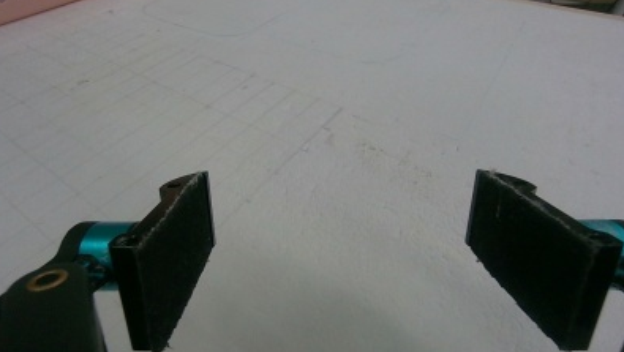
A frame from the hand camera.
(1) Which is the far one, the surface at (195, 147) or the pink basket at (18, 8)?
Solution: the pink basket at (18, 8)
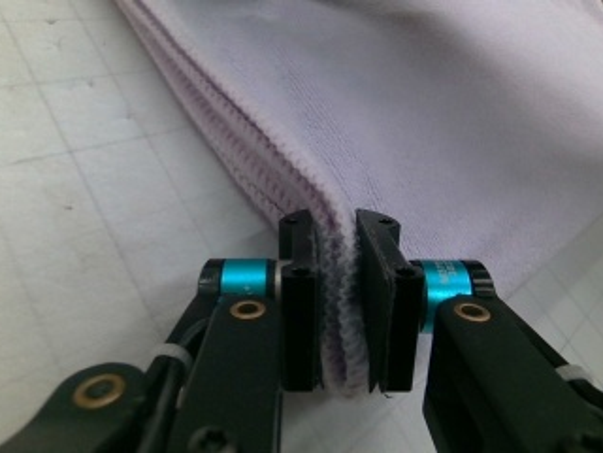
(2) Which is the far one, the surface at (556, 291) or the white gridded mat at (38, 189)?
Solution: the surface at (556, 291)
